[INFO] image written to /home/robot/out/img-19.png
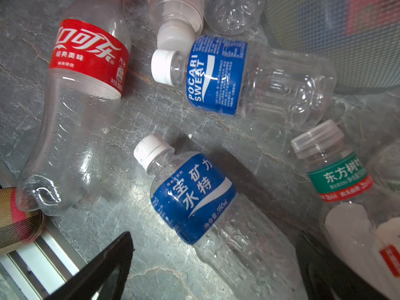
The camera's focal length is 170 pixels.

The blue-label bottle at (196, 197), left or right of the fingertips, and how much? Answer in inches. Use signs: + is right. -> -0.4
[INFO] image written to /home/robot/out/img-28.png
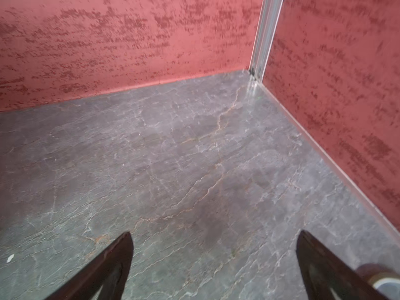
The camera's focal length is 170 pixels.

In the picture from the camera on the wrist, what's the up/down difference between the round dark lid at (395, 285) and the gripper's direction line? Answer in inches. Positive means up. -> -4.6
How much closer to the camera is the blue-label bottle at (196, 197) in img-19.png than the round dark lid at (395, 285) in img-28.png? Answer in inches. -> 2.2
